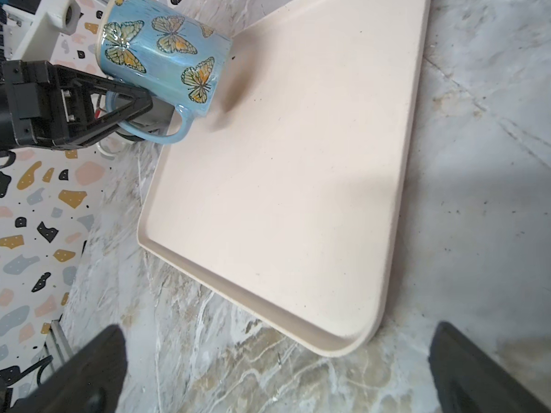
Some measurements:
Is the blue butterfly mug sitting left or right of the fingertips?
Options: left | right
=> left
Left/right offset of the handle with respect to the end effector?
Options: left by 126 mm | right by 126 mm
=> left by 126 mm
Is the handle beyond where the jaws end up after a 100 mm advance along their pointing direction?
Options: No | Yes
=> Yes
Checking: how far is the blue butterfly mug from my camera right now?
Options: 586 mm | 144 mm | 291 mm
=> 291 mm
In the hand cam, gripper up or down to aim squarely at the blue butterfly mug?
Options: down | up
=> up
